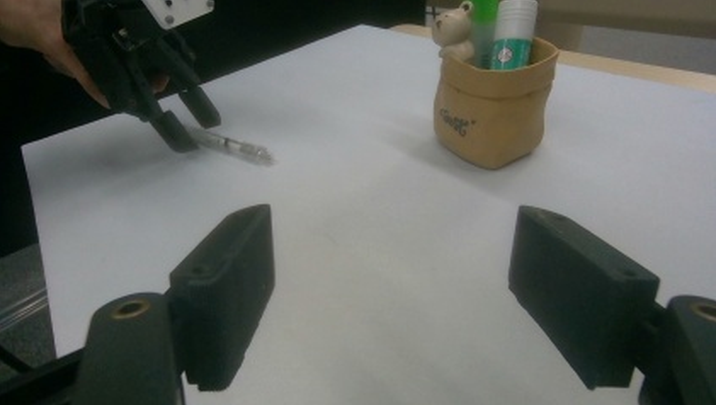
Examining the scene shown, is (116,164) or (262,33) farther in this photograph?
(262,33)

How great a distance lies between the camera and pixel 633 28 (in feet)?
4.234

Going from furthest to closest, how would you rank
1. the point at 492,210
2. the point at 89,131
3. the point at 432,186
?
the point at 89,131 > the point at 432,186 > the point at 492,210

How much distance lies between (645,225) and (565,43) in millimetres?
1580

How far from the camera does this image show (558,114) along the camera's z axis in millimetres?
326

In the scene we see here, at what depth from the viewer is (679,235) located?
0.214 m

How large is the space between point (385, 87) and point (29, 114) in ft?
2.708

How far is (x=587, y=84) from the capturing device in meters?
0.363

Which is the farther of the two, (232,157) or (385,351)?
(232,157)

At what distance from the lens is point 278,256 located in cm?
23.9

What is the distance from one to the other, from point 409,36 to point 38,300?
4.199 ft

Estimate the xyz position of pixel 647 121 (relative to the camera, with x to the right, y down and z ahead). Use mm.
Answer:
(238, -67, 303)

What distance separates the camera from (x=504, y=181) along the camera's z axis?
0.268 m

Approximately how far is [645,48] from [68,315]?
1.759 m

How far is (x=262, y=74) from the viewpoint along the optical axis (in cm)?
49.0

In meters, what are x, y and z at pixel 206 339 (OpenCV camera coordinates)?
(-0.028, 0.025, 0.068)

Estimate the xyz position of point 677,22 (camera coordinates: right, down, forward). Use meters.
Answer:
(1.048, -0.588, 1.209)

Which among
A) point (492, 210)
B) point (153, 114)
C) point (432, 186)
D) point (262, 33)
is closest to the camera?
point (492, 210)

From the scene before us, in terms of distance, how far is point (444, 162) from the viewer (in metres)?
0.294

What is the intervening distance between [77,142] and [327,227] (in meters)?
0.330

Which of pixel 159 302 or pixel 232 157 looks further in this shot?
pixel 232 157

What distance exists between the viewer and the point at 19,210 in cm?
95.4

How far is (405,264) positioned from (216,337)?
16.4 cm
